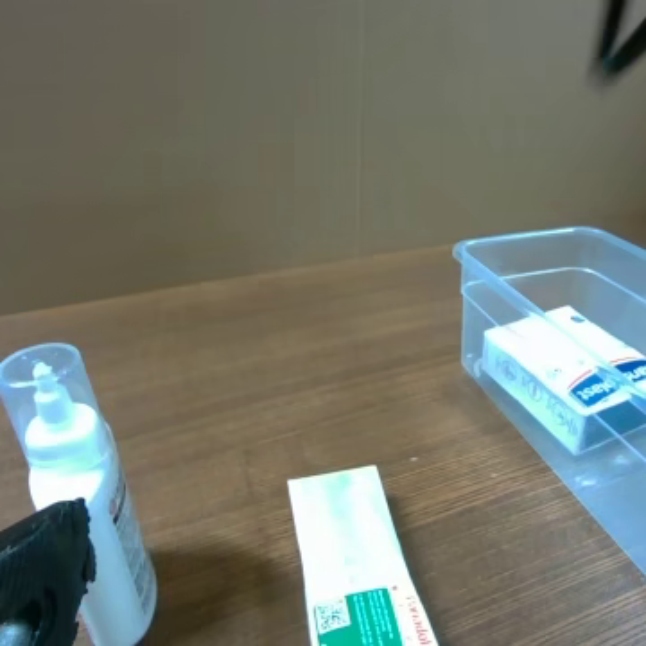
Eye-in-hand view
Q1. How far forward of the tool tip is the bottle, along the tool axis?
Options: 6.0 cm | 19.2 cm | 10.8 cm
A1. 10.8 cm

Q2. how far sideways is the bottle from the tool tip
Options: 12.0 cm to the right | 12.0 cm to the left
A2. 12.0 cm to the left

